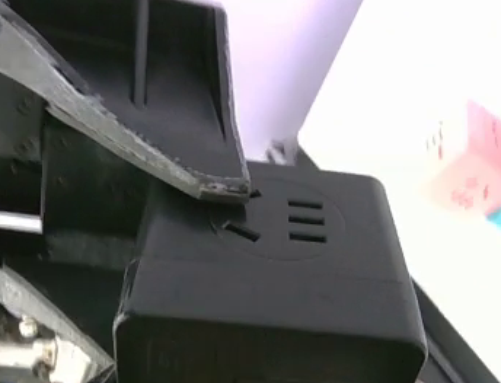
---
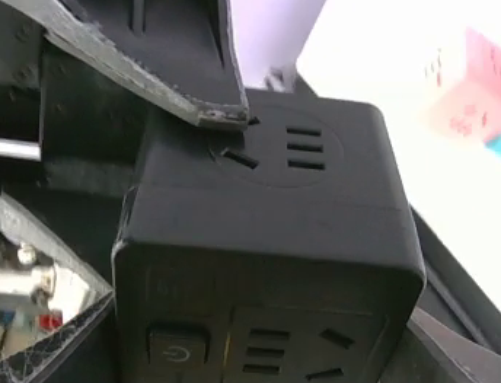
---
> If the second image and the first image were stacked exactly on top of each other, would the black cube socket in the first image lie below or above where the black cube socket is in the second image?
below
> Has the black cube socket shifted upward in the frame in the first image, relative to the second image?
no
